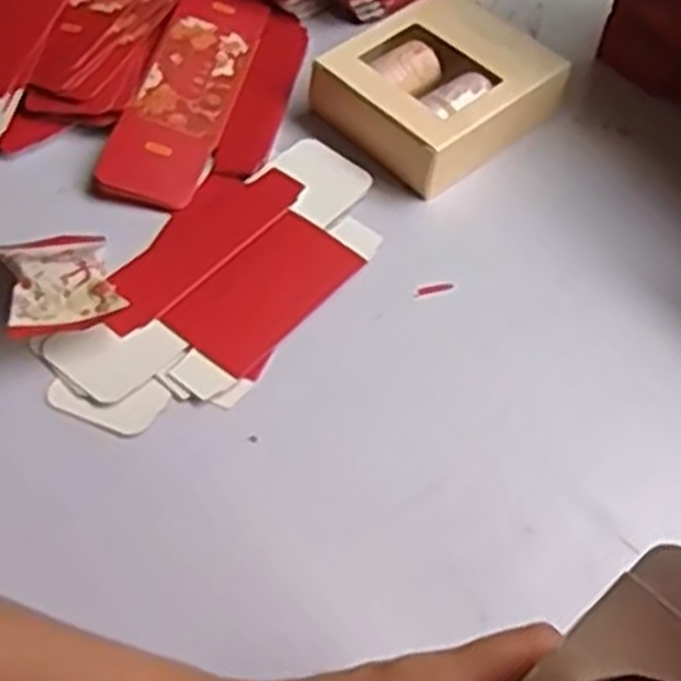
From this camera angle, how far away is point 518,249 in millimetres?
464

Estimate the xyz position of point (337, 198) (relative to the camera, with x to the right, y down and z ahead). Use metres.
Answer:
(-0.001, -0.072, 0.470)

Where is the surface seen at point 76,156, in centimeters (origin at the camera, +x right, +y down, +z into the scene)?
(-13.9, -9.7, 48.5)

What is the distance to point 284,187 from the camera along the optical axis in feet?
1.555

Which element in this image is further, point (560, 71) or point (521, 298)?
point (560, 71)

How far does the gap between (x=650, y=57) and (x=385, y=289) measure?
8.65 inches

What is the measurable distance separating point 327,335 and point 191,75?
186 mm

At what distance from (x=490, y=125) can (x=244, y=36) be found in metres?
0.163

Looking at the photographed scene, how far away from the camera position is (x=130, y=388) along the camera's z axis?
1.322 ft

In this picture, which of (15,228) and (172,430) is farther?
(15,228)

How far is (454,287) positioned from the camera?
0.446 meters

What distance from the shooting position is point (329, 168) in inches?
18.93

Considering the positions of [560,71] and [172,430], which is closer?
[172,430]

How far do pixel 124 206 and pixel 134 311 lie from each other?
0.073 m

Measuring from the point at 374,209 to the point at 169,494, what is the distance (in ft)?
0.584

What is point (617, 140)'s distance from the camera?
0.512m

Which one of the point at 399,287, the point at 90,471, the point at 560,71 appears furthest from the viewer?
the point at 560,71

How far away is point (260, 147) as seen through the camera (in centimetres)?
49.1

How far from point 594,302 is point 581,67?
0.177 meters

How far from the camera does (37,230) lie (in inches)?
17.73

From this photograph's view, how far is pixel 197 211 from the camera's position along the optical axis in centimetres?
46.8

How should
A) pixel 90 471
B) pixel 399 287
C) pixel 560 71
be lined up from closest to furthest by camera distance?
pixel 90 471
pixel 399 287
pixel 560 71

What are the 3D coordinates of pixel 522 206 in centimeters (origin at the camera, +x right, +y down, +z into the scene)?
(9.4, -6.9, 48.0)
